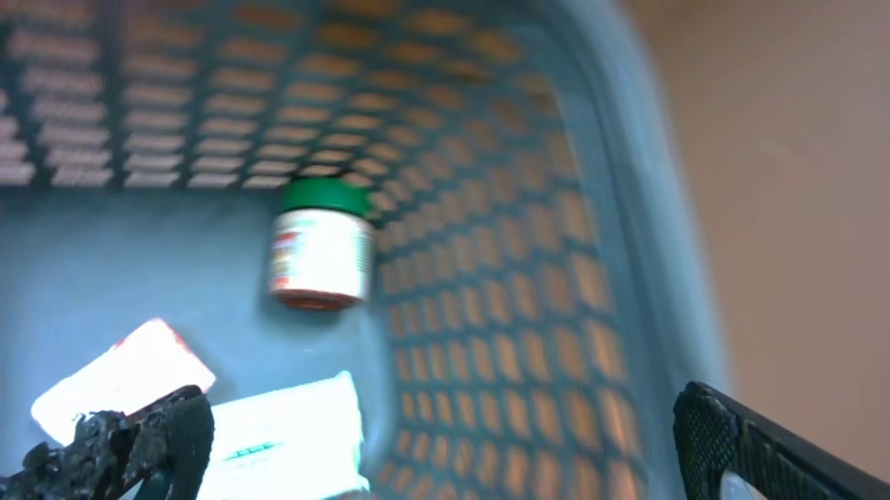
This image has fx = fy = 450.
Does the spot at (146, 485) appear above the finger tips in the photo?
no
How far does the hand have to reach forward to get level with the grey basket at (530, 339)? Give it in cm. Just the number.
14.1
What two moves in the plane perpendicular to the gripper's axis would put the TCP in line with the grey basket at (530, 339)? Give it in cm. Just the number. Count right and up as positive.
4.9, -8.8
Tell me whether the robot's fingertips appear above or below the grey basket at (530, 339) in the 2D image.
below
